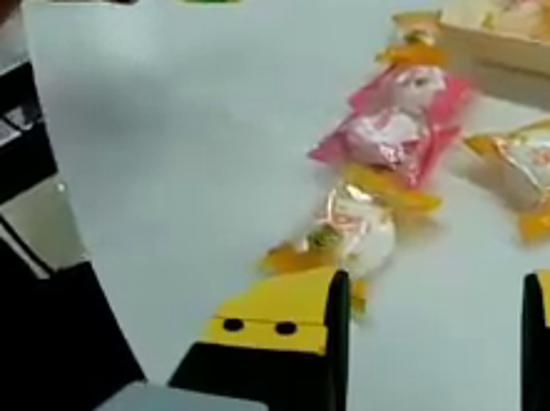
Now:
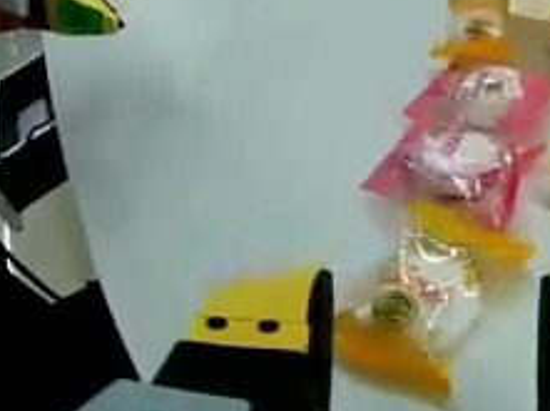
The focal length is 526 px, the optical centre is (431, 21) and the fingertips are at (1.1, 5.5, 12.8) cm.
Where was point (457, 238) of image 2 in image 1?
[377, 189]
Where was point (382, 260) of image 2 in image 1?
[317, 204]
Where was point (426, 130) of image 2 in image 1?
[363, 113]
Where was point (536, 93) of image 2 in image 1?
[456, 86]
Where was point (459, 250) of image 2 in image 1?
[376, 195]
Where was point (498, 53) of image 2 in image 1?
[431, 57]
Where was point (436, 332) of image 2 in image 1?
[355, 256]
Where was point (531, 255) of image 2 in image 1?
[437, 206]
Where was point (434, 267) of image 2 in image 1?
[355, 206]
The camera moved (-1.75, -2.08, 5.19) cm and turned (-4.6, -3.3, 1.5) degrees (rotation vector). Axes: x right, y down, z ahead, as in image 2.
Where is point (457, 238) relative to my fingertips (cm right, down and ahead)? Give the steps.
Match in image 1: (377, 189)
Lens distortion: large, but it mostly cancels out here
Corrected for the turn = (377, 189) rotated by (4.6, 3.3, -1.5) degrees = (412, 144)
Shift in y = 144 - 238 = -94 px
Pixels from centre = 144 - 21 = 123 px
Depth = (focal length * move down - pixels from centre * move ahead) / shift = (526 * (-2.08) - 123 * 5.19) / (-94) = (-1094.08 - 638.37) / (-94) = -1732.45 / (-94) = 18.4 cm
Right of the camera ~ 1.0 cm
Down from the camera ~ 8.1 cm
Offset = (right, down, depth) - fingertips = (1.0, 8.1, 18.4) - (1.1, 5.5, 12.8) = (-0.1, 2.6, 5.6) cm
Between the fingers? no
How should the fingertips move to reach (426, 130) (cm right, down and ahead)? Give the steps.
Match in image 1: (363, 113)
Lens distortion: small
Corrected for the turn = (363, 113) rotated by (4.6, 3.3, -1.5) degrees = (396, 71)
Shift in y = 71 - 130 = -59 px
Pixels from centre = 71 - 21 = 50 px
Depth = (focal length * move down - pixels from centre * move ahead) / shift = (526 * (-2.08) - 50 * 5.19) / (-59) = (-1094.08 - 259.5) / (-59) = -1353.58 / (-59) = 22.9 cm
Right of the camera ~ -0.2 cm
Down from the camera ~ 4.9 cm
Offset = (right, down, depth) - fingertips = (-0.2, 4.9, 22.9) - (1.1, 5.5, 12.8) = (-1.3, -0.6, 10.1) cm
Between the fingers? no
